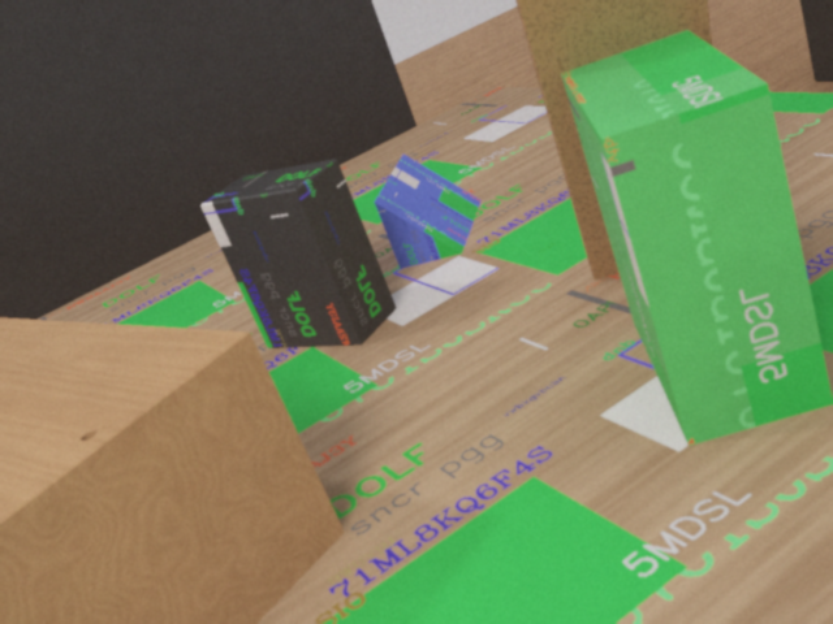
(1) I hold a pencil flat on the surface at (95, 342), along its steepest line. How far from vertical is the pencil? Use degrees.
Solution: 90°.
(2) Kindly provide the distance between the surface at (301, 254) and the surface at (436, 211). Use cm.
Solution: 11 cm.
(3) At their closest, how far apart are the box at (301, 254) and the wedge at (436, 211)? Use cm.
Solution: 4 cm.
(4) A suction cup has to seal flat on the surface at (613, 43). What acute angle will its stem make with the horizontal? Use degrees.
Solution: 26°.
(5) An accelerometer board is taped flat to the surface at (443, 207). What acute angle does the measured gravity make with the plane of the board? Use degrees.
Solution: 41°.
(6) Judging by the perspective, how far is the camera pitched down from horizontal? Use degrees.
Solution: 23°.
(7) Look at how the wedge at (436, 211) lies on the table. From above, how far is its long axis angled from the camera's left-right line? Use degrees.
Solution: 78°.
